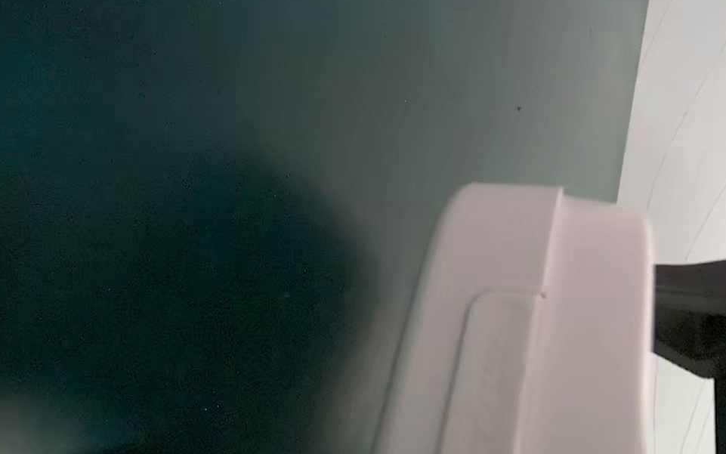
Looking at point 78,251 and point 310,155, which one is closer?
point 78,251

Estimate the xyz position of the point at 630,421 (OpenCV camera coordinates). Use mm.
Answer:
(40, 27, 69)

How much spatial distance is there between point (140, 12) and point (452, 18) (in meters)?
0.098

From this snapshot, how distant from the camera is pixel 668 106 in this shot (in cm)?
64.3

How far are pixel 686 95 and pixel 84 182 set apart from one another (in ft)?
2.485

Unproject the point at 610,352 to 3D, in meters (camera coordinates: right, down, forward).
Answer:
(0.039, 0.019, 0.073)

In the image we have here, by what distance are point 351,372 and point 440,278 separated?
0.055 meters

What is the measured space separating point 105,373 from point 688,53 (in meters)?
0.775

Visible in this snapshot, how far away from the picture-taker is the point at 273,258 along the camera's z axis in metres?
0.102

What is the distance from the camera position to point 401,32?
126 mm

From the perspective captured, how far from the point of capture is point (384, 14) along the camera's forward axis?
11.9 cm

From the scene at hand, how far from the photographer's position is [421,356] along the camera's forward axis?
8.2 cm

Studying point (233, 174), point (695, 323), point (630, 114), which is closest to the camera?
point (233, 174)

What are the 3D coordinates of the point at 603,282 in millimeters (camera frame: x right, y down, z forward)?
(40, 9, 79)

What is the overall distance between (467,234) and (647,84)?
0.713 m

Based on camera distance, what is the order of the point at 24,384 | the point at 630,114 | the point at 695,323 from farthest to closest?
the point at 630,114 > the point at 695,323 > the point at 24,384

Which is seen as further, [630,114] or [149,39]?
[630,114]

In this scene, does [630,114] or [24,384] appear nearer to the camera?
[24,384]

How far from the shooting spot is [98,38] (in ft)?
0.230

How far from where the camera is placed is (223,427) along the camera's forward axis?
98 millimetres

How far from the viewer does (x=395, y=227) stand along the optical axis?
0.455ft

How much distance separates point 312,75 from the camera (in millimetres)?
102

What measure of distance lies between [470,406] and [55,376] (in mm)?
54
